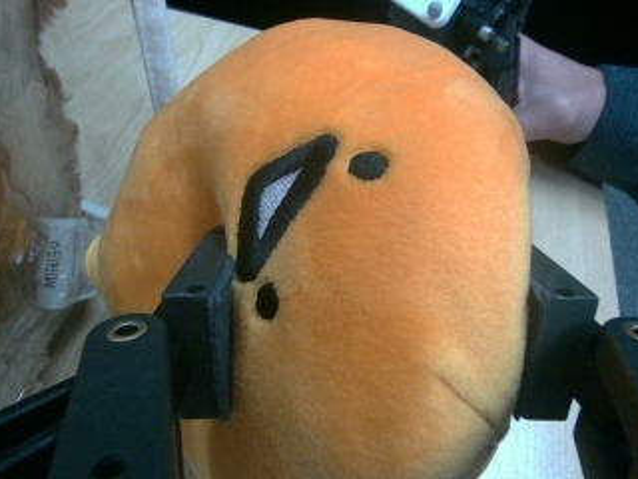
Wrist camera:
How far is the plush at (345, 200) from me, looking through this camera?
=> About 7.9 centimeters.
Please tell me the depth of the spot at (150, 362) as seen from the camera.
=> Approximately 6.3 centimeters.
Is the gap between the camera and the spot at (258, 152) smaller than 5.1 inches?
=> yes
